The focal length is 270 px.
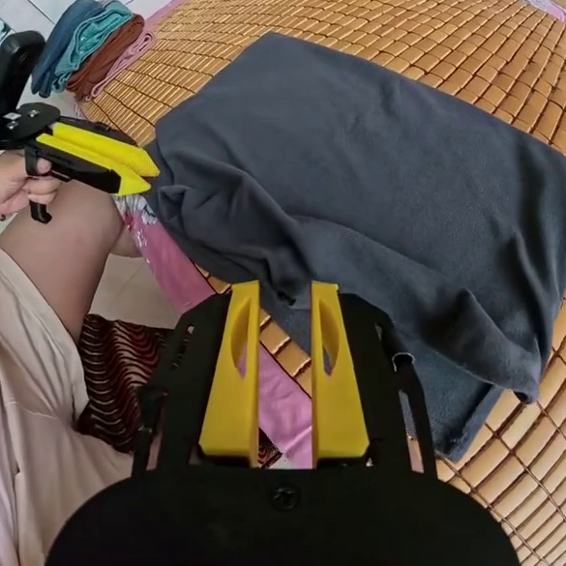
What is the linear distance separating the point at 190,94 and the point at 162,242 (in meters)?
0.238

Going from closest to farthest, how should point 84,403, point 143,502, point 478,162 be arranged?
point 143,502, point 478,162, point 84,403

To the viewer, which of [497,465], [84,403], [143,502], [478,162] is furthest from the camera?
[84,403]

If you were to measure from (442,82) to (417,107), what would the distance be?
69 millimetres

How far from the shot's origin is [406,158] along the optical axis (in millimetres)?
203

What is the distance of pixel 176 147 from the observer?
0.282 metres

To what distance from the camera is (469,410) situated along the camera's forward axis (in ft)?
0.466

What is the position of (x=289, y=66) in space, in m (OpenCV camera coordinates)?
(0.008, -0.276, 0.282)

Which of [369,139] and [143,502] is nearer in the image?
[143,502]

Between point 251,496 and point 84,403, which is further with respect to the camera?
point 84,403

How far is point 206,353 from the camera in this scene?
0.082m

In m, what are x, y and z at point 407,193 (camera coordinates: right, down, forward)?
(0.099, -0.071, 0.196)

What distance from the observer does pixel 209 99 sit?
30.2 cm

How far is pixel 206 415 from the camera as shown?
0.213 feet

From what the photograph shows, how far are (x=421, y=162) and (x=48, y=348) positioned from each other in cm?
41.9

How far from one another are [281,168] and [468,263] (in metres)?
0.176

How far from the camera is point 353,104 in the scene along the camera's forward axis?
23.6 cm

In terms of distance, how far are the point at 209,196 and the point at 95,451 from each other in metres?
0.288

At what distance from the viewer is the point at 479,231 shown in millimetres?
171

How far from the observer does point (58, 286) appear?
273 millimetres

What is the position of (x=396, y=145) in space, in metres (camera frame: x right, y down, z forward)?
(0.100, -0.121, 0.209)

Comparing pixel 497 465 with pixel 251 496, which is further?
pixel 497 465

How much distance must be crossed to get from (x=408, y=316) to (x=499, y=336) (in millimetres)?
63
